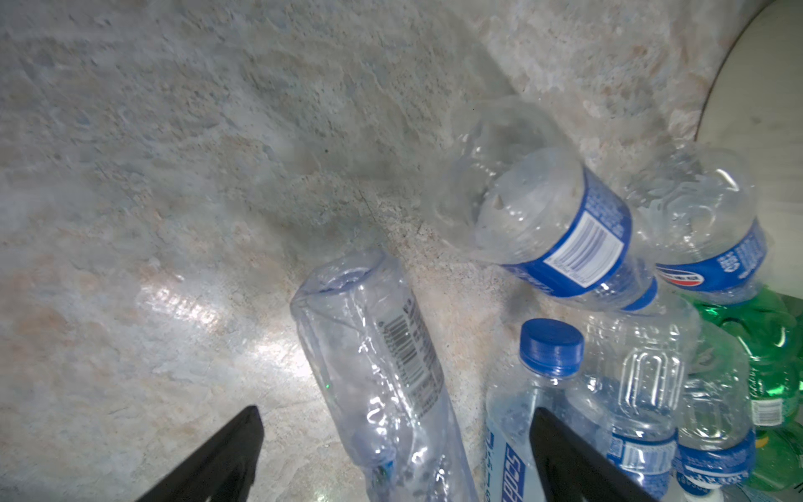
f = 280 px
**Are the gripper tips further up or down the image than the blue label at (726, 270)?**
Down.

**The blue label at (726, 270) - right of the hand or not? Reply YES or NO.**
YES.

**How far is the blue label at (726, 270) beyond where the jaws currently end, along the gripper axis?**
Around 8.7 cm.

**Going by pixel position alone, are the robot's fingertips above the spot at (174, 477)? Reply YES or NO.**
YES.

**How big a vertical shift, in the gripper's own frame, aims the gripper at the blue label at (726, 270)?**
Up by 0.5 cm.

